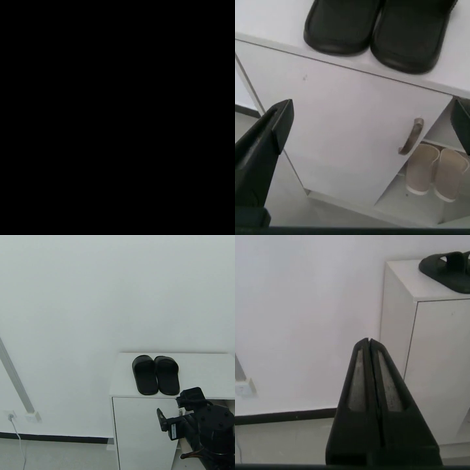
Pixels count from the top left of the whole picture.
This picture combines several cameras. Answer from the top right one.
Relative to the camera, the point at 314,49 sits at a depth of 26.7 cm.
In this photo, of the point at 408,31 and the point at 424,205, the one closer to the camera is the point at 408,31.
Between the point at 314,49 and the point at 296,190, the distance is 78.4 cm.
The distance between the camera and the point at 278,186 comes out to 92.5 cm.
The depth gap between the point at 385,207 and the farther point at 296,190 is 15.7 cm.
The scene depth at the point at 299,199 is 89.9 cm.
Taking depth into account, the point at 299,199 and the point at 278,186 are 10.9 cm apart.
